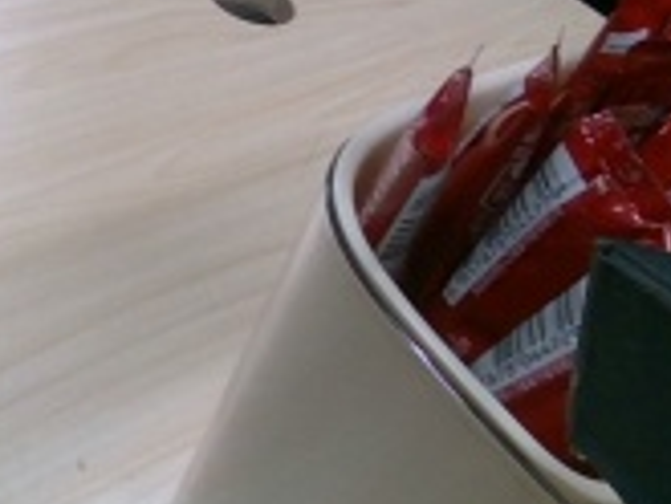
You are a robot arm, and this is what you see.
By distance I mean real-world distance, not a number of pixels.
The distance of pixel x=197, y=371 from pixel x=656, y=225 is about 0.17 metres.
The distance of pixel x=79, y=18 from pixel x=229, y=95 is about 0.08 metres.
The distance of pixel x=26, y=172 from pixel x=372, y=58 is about 0.22 metres.
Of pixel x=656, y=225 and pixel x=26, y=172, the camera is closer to pixel x=656, y=225.
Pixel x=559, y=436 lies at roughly 0.15 metres from the camera.
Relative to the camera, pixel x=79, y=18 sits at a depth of 0.40 metres.
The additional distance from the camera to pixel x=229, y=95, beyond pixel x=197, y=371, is 0.11 metres.
